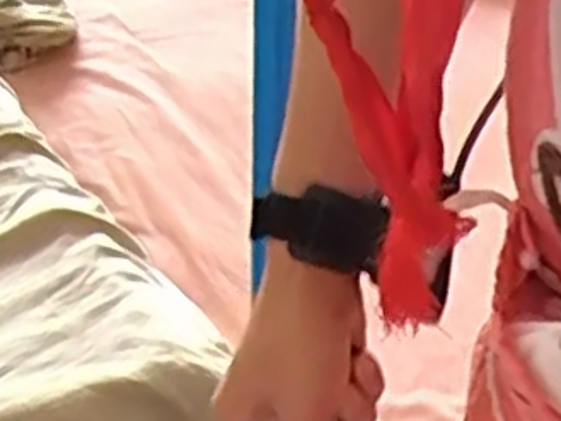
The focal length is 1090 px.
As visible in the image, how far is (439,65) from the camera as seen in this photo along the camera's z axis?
338 mm

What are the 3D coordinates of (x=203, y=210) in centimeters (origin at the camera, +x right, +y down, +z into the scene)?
(-8.9, 0.0, 126.5)

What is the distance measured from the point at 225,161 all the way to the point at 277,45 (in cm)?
72.3

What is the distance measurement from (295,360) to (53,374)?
44.7cm

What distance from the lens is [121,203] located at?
49.07 inches

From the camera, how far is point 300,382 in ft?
1.69

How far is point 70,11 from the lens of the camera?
1503 mm

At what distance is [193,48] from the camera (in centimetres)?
146.3

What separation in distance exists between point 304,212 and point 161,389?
0.46m

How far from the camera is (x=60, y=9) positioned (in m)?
1.49

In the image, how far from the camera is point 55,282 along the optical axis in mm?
1002

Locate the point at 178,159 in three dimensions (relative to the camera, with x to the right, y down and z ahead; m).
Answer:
(-0.123, -0.061, 1.316)

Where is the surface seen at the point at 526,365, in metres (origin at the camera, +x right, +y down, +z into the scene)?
(0.076, 0.048, 0.342)

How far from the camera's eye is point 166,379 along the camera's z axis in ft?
3.02

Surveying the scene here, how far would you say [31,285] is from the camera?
1.00m
